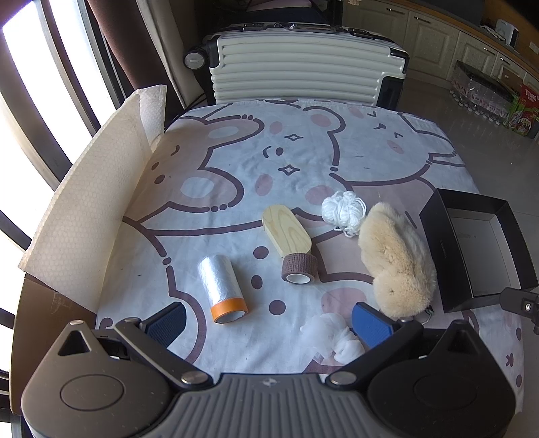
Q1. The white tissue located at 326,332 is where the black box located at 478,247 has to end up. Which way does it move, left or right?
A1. left

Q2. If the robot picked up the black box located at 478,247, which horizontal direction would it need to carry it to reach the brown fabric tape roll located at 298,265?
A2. left

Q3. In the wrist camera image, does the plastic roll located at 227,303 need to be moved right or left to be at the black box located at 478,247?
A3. right

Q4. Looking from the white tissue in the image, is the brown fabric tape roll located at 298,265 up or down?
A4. up

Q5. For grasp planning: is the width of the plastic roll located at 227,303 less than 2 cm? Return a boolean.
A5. False

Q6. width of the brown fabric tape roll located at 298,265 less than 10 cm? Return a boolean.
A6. True

